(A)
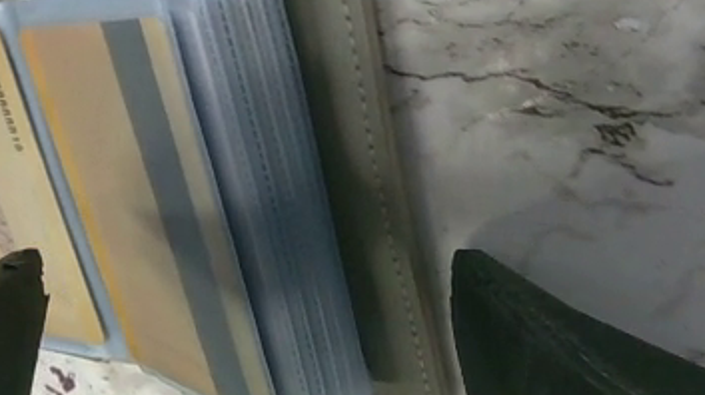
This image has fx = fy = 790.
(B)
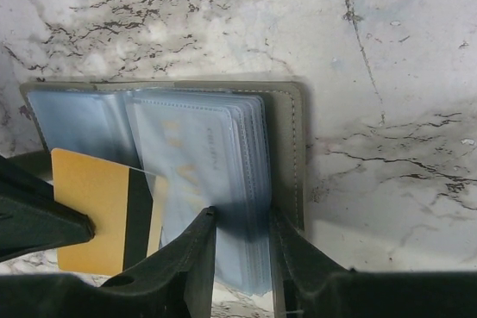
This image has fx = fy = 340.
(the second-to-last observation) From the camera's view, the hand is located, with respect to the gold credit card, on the right.
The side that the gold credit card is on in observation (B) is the left.
